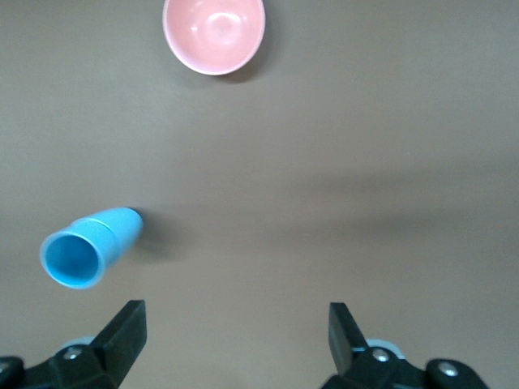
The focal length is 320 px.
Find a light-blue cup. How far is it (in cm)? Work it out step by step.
Position in the image: (78, 253)
Edge pixels: (48, 273), (142, 220)
Size in pixels = √((142 − 48)² + (273 − 220)²) = 108 px
True size ≈ 15.6 cm
Distance from the camera = focal length × true size / size in pixels = 320 × 15.6 / 108 = 46.2 cm
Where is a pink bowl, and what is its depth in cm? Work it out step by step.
Position in the image: (215, 36)
Edge pixels: (165, 37), (262, 37)
Size in pixels = 262 − 165 = 97 px
True size ≈ 13.1 cm
Distance from the camera = focal length × true size / size in pixels = 320 × 13.1 / 97 = 43.2 cm
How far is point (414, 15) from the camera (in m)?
0.443
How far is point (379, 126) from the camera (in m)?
0.481
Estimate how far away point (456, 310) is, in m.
0.541
